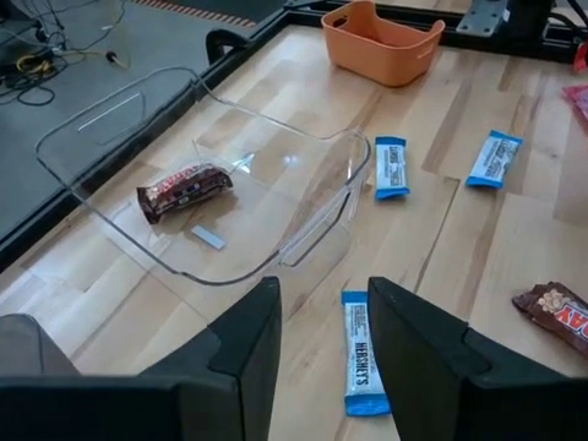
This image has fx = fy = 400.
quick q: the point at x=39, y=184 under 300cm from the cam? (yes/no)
Yes

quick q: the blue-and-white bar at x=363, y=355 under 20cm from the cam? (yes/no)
No

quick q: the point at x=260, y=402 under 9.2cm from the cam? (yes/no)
Yes

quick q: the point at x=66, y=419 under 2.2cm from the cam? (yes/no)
No

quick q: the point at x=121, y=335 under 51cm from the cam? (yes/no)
Yes

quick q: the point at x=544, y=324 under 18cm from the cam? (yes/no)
No

